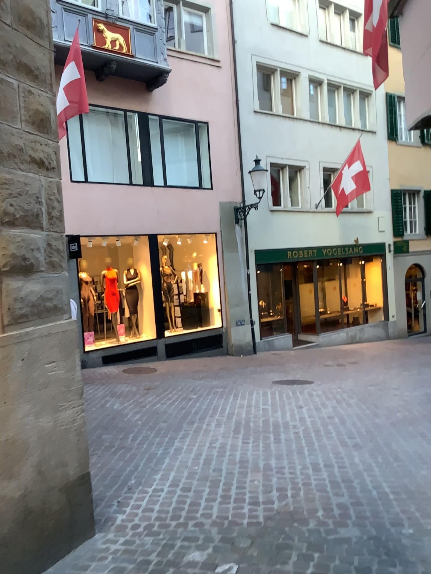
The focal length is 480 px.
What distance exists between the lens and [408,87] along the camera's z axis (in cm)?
357

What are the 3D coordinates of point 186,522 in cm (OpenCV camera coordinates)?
(-19, 159, 315)

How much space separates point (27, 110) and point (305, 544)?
296 centimetres

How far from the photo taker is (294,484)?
3.67m

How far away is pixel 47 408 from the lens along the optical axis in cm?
272

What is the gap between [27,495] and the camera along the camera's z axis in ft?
8.30

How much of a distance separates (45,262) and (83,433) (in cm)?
112

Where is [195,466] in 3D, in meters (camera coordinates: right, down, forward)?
(-0.16, 1.59, 4.10)

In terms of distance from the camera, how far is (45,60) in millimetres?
2850

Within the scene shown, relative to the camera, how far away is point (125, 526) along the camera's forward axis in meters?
3.14

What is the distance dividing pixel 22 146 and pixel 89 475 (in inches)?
108

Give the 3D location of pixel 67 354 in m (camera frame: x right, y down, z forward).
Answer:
(-0.89, 0.44, 2.89)

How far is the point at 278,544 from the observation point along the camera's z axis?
281 cm

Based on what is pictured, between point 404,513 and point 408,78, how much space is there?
121 inches

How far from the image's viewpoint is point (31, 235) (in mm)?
2650

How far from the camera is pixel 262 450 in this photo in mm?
4414
